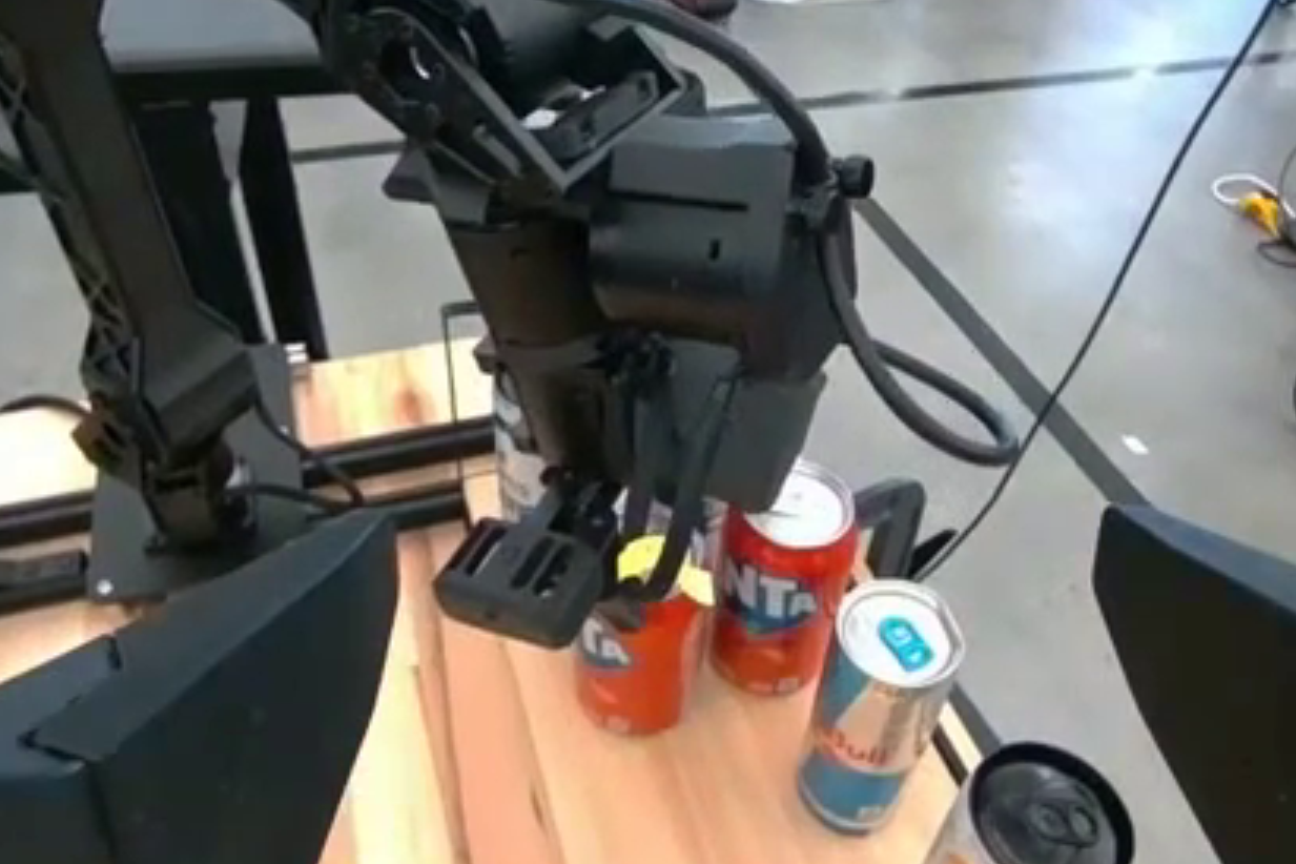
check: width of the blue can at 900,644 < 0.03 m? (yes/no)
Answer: No.
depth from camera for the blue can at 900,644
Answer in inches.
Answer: ~16.4 in.
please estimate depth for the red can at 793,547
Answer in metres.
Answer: ~0.467 m.
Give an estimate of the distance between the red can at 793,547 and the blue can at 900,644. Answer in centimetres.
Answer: ~7.0 cm.
